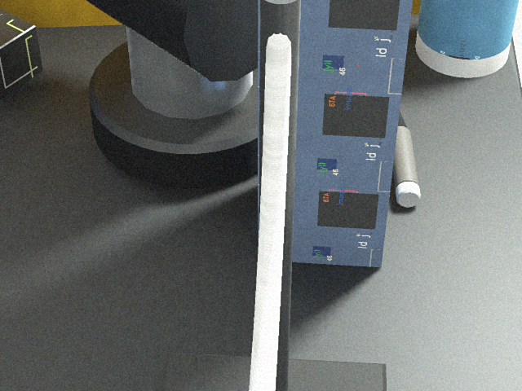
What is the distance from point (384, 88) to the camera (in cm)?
52.5

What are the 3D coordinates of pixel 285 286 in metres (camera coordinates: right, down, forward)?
(0.010, 0.038, 0.463)

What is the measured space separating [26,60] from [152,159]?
0.456 ft

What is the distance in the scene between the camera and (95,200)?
0.650m

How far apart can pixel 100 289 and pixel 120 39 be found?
0.232m

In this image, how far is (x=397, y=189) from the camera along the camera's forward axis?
0.644 m

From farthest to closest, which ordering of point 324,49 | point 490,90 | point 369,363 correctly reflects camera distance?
point 490,90 > point 369,363 > point 324,49

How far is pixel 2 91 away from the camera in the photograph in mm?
716

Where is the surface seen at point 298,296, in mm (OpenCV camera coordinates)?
(20, 55, 597)

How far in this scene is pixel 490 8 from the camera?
2.296 ft

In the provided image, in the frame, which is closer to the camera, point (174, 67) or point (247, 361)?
point (247, 361)

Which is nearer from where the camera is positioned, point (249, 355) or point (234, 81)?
point (249, 355)

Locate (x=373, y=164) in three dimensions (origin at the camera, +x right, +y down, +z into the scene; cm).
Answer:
(5.7, -1.6, 55.9)

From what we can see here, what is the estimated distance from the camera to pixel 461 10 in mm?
702

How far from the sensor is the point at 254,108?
0.658 m

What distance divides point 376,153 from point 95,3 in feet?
0.623

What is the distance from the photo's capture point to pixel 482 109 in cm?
71.3

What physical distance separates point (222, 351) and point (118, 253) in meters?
0.092

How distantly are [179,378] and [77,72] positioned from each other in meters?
0.279

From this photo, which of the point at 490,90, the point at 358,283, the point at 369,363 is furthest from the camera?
the point at 490,90

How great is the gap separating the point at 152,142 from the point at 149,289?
0.090m

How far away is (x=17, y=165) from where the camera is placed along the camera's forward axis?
0.672 meters
